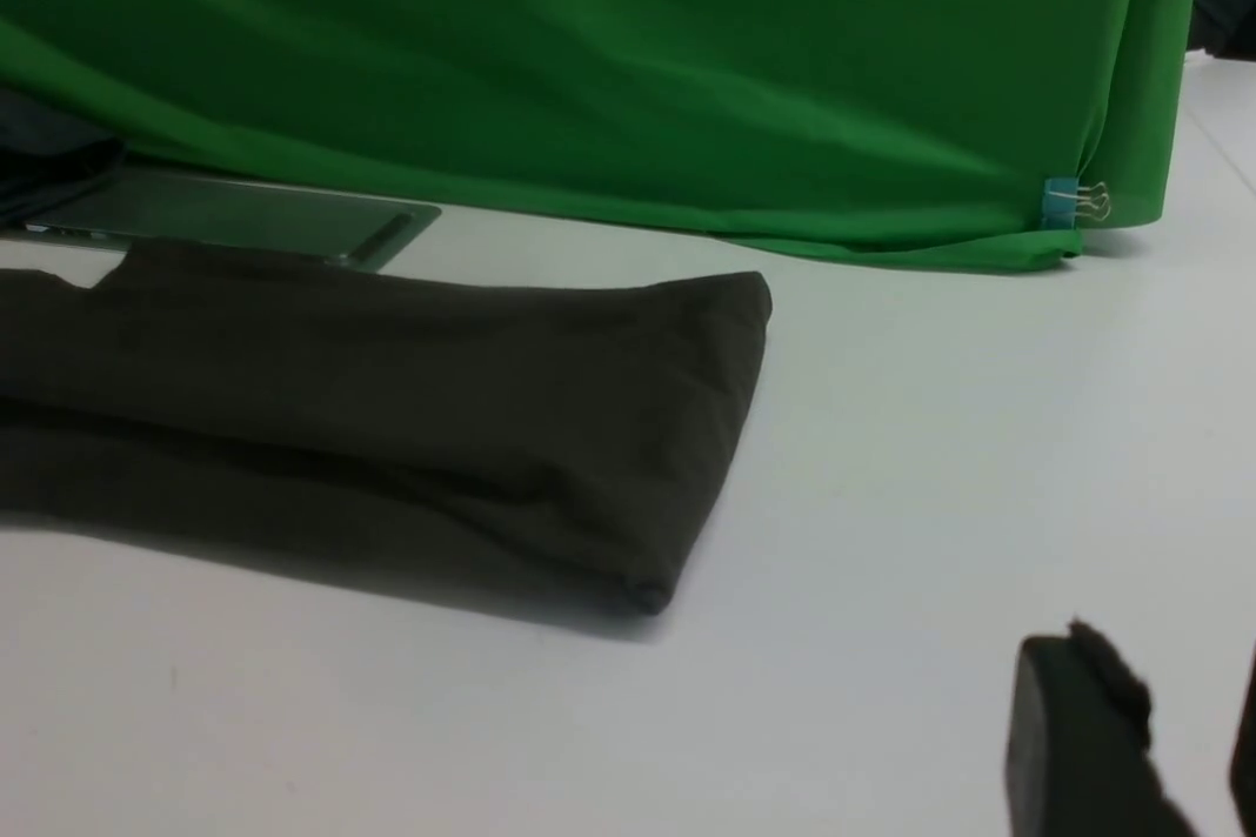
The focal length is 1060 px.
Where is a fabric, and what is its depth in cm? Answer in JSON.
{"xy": [817, 124], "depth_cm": 65.2}
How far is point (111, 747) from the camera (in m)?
0.298
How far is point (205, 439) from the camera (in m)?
0.374
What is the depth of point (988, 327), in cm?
57.5
